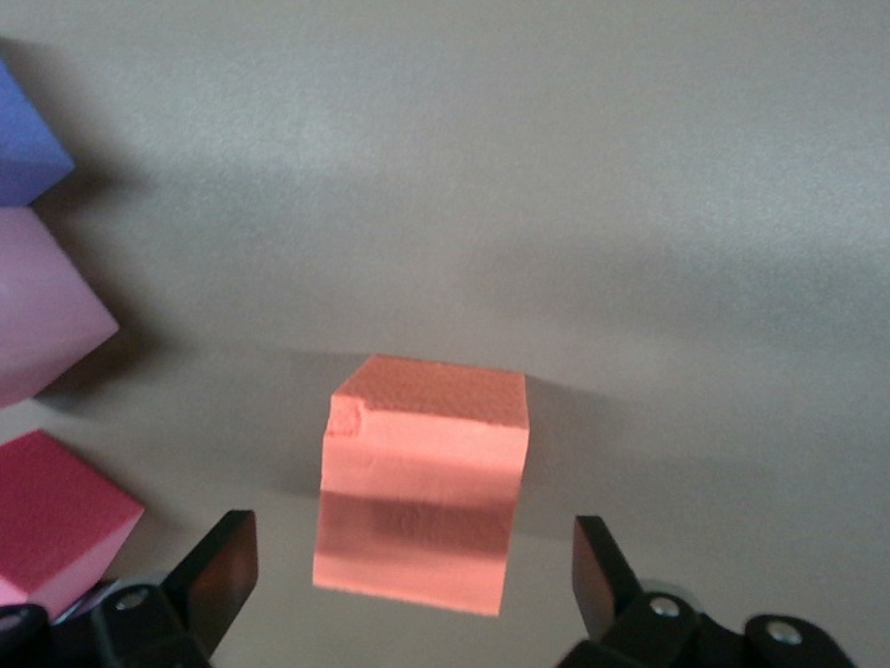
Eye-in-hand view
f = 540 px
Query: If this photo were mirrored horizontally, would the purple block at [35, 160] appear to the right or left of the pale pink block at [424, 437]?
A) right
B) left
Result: A
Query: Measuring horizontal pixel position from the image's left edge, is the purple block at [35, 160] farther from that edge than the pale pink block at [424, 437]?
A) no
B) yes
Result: A
